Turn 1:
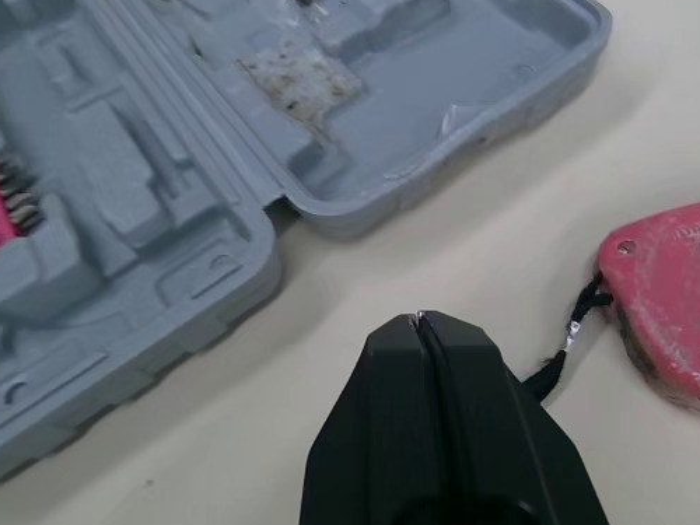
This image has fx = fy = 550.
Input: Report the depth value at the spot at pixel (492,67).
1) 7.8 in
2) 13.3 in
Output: 1) 7.8 in
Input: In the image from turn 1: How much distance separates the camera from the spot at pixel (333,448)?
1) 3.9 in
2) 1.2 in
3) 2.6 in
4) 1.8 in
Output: 3) 2.6 in
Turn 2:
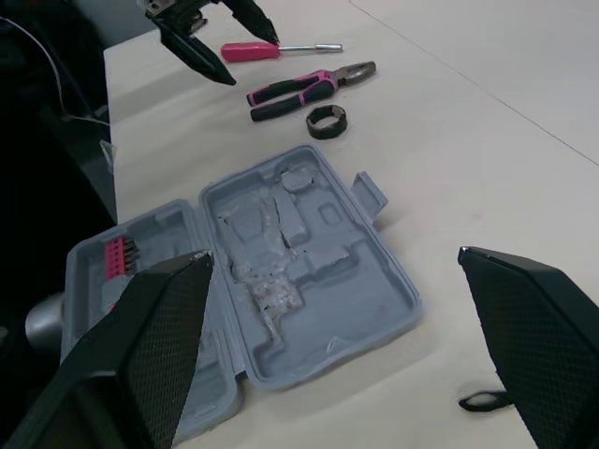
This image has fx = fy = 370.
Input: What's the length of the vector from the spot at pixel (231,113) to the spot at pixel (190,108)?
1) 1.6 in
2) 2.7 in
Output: 2) 2.7 in
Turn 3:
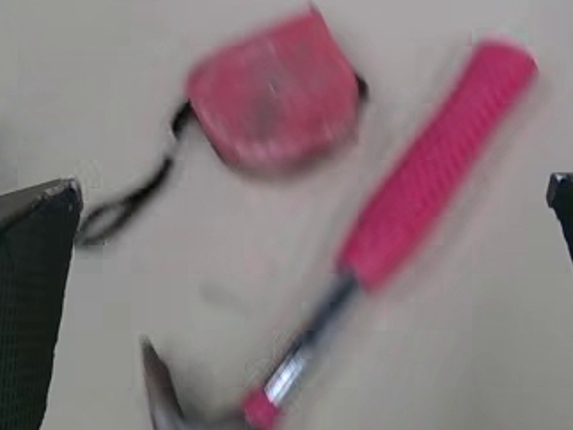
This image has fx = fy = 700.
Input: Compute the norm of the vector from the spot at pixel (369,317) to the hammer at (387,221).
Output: 1.1 in.
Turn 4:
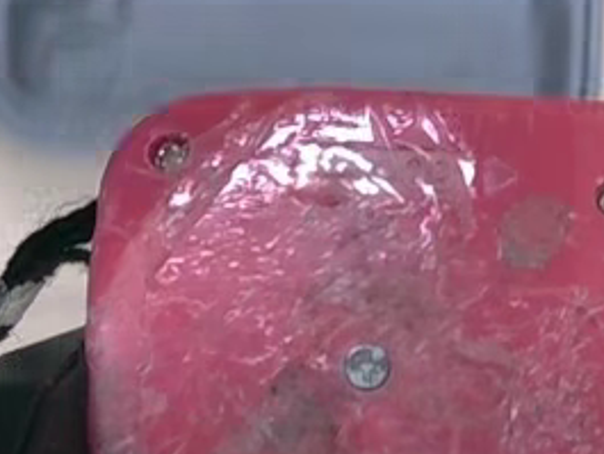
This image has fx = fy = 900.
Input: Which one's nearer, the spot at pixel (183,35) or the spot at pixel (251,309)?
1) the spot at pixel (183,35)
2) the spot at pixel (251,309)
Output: 2) the spot at pixel (251,309)
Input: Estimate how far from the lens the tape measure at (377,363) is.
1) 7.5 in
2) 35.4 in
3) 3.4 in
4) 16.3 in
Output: 3) 3.4 in
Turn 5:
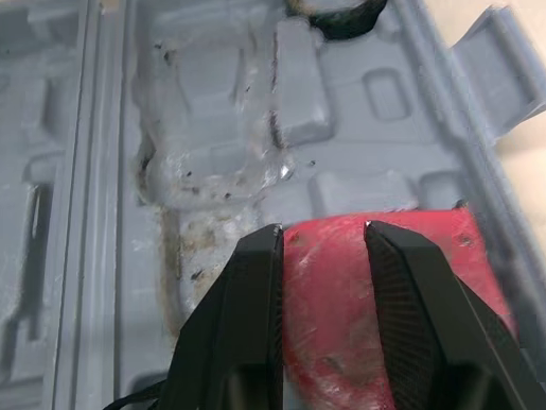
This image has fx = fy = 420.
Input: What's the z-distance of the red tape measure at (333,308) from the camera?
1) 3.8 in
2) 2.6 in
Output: 1) 3.8 in
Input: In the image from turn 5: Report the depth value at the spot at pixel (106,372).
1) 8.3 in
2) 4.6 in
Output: 2) 4.6 in
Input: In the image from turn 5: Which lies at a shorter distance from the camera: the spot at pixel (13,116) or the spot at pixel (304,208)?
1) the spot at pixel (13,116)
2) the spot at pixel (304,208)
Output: 2) the spot at pixel (304,208)
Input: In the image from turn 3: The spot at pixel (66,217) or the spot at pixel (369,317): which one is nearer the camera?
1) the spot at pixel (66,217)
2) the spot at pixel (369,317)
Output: 1) the spot at pixel (66,217)
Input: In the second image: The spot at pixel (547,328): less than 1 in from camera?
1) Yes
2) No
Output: 2) No
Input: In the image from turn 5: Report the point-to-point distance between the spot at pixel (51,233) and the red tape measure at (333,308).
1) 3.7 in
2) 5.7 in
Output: 1) 3.7 in
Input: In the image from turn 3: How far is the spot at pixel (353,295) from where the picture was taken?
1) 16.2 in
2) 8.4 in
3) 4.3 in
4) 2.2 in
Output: 2) 8.4 in
